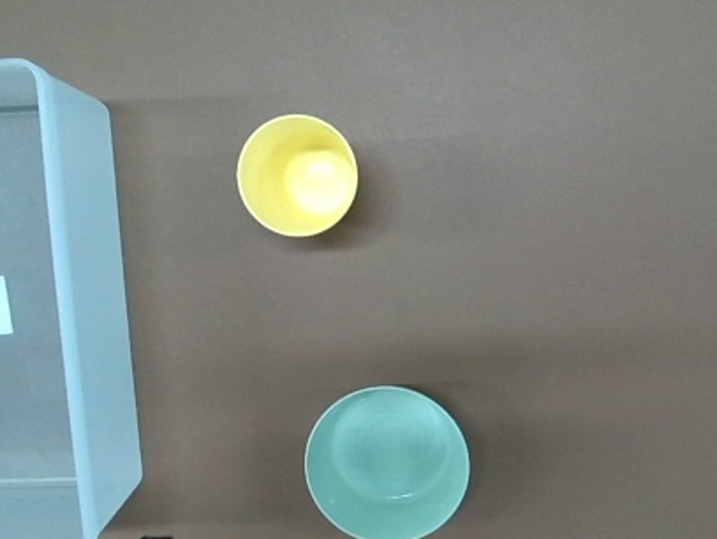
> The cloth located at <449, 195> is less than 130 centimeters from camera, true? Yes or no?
I can't find the cloth in this picture.
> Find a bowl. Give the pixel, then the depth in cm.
<388, 464>, 53.2 centimeters
